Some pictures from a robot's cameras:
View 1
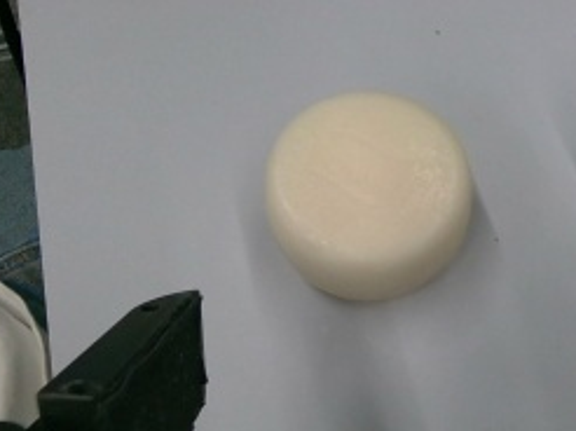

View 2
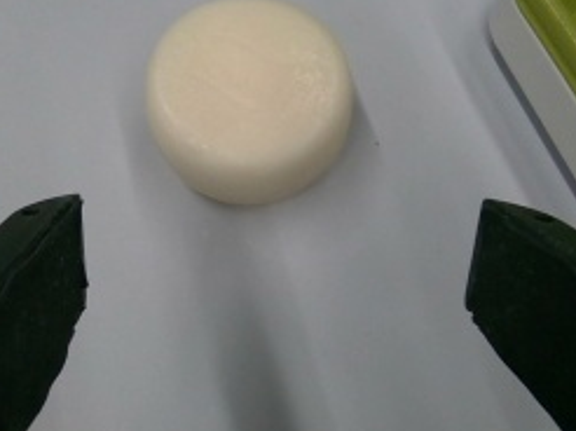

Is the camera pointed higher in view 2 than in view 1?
no

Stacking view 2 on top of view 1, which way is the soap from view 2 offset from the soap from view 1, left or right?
left

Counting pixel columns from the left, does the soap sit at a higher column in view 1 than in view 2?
yes

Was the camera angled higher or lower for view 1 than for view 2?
higher

